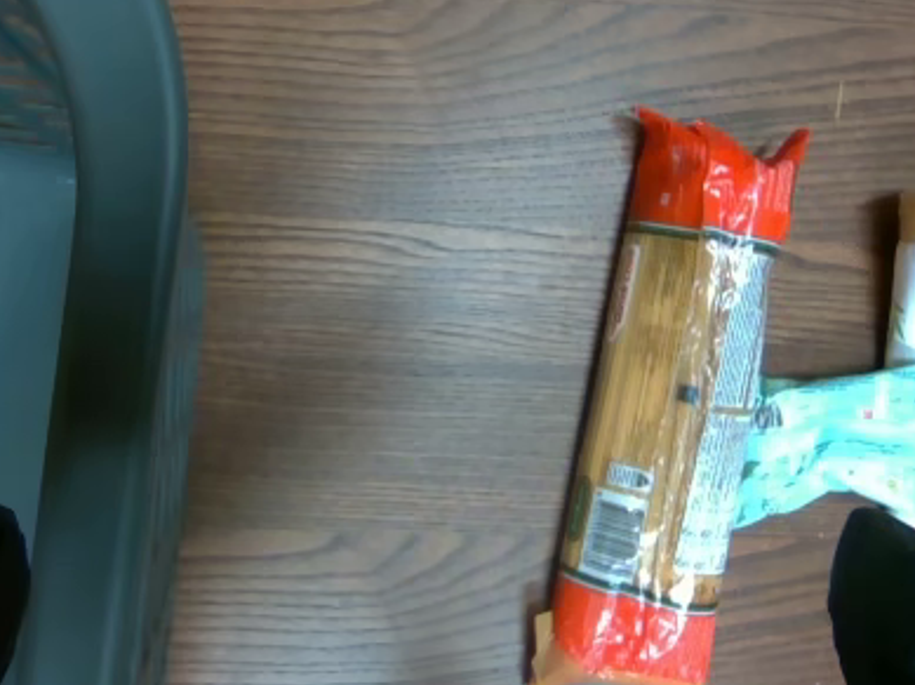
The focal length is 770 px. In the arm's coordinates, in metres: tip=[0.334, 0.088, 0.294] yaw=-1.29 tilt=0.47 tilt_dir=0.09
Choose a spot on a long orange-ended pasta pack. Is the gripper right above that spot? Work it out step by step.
Long orange-ended pasta pack: pixel (626, 629)
Going straight down, the gripper lands at: (359, 347)
Error right in the picture ≈ 0.132 m
Error up in the picture ≈ -0.137 m
Picture right, in the arm's axes = (cos(yaw), sin(yaw)) = (cos(-1.29), sin(-1.29)) = (0.277, -0.961)
Picture up, in the arm's axes = (-sin(yaw), cos(yaw)) = (0.961, 0.277)
Move = error right * picture right + error up * picture up = 0.132 * (0.277, -0.961) + (-0.137) * (0.961, 0.277) = (-0.095, -0.165) m
Target = tip + move = (0.334, 0.088) + (-0.095, -0.165) = (0.239, -0.077) m
Length of the move = sqrt((-0.095)^2 + (-0.165)^2) = 0.190 m
Lined up (within 0.02 m)? 0.190 >= 0.02, so no
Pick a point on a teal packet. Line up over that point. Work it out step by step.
Teal packet: pixel (862, 431)
Going straight down, the gripper lands at: (359, 347)
Error right in the picture ≈ 0.255 m
Error up in the picture ≈ -0.040 m
Picture right, in the arm's axes = (cos(yaw), sin(yaw)) = (cos(-1.29), sin(-1.29)) = (0.277, -0.961)
Picture up, in the arm's axes = (-sin(yaw), cos(yaw)) = (0.961, 0.277)
Move = error right * picture right + error up * picture up = 0.255 * (0.277, -0.961) + (-0.040) * (0.961, 0.277) = (0.032, -0.256) m
Target = tip + move = (0.334, 0.088) + (0.032, -0.256) = (0.366, -0.168) m
Length of the move = sqrt(0.032^2 + (-0.256)^2) = 0.258 m
Lined up before the move (within 0.02 m)? 0.258 >= 0.02, so no
